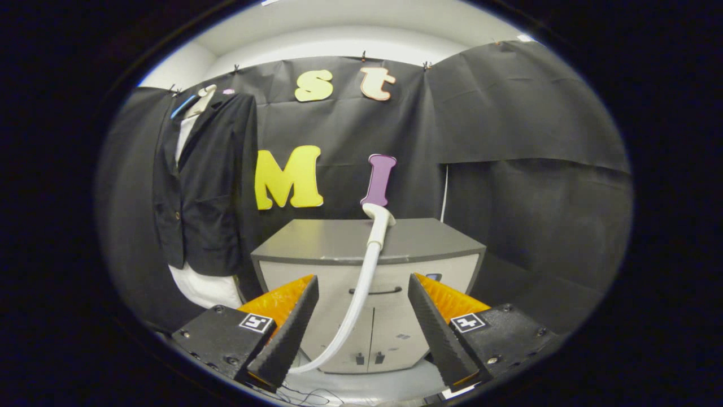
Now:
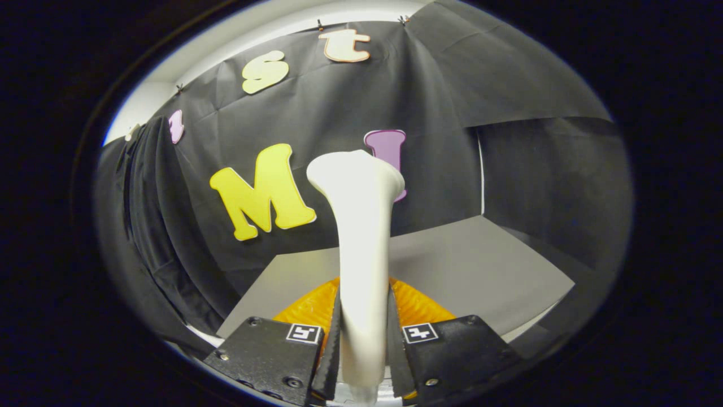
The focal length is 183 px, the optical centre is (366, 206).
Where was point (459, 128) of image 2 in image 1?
[434, 163]
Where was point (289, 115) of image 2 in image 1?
[324, 127]
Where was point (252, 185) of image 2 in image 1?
[282, 169]
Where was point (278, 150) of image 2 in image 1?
[310, 149]
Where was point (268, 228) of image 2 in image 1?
[282, 204]
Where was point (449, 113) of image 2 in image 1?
[431, 151]
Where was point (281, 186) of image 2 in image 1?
[304, 175]
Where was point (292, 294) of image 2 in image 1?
[312, 232]
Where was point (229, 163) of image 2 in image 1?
[268, 147]
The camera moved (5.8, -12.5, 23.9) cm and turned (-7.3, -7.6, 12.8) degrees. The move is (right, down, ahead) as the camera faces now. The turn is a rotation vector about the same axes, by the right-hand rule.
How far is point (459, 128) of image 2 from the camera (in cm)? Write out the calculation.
Same point in image 1: (434, 163)
Lens distortion: too large to triangulate
Depth by eye ≈ 48.4 cm
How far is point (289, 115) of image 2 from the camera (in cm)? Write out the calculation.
Same point in image 1: (324, 127)
Lens distortion: too large to triangulate
Depth by eye ≈ 48.3 cm
